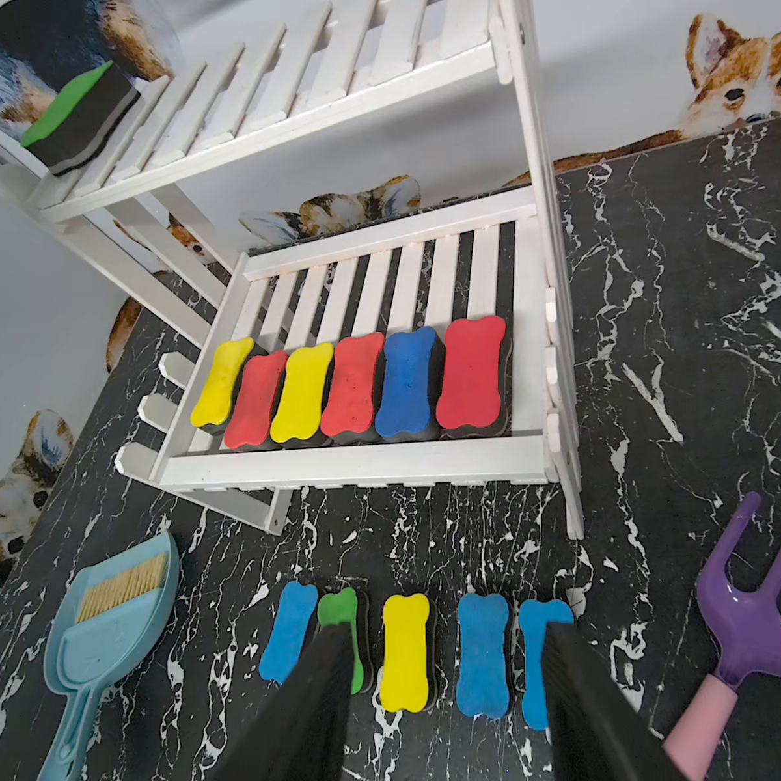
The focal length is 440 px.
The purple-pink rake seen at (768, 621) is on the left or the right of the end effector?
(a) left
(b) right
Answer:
(b)
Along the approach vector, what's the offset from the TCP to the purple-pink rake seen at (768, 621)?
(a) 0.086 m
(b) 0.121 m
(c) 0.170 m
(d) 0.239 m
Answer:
(b)
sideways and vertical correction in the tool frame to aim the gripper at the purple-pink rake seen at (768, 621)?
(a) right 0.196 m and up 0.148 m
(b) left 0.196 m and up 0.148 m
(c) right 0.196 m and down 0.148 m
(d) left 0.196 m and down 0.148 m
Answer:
(c)
